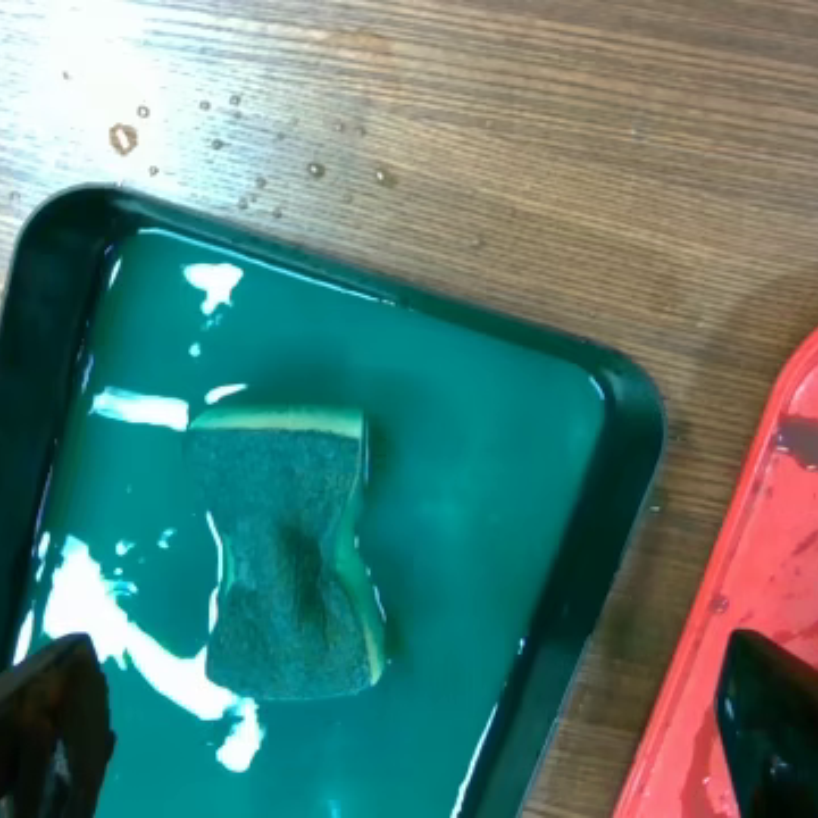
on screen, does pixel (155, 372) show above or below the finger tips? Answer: Above.
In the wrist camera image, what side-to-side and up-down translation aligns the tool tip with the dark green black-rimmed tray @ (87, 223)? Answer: Left by 9.8 cm, up by 2.6 cm.
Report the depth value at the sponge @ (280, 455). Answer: 21.6 cm.
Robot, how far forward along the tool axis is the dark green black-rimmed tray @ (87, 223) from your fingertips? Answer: 15.0 cm.
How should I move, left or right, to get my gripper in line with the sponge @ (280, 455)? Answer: Left.
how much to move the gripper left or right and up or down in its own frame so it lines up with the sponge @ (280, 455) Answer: Left by 3.9 cm, down by 3.4 cm.
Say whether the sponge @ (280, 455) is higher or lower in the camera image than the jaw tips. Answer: Higher.
